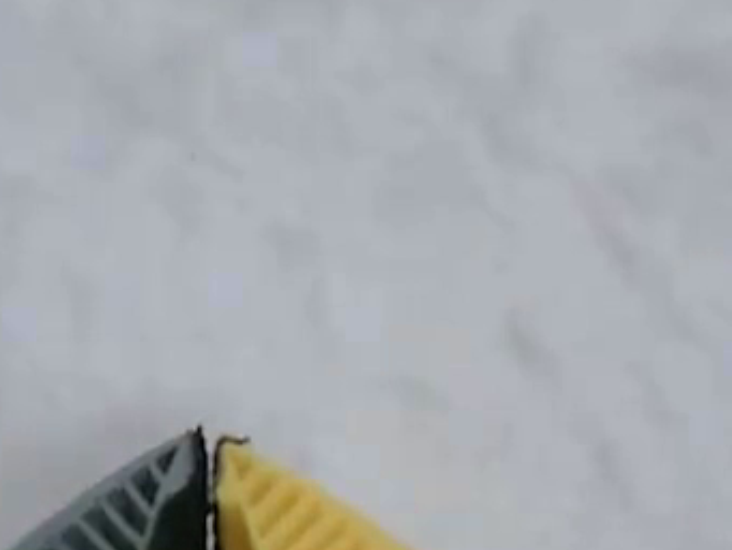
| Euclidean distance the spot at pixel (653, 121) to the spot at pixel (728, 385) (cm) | 4.0 |
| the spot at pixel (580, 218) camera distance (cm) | 14.8 |
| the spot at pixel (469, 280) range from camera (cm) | 15.0 |
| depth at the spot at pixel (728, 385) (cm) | 14.0 |
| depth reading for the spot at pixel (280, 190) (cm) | 15.9 |
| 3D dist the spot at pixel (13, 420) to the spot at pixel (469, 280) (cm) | 8.1 |
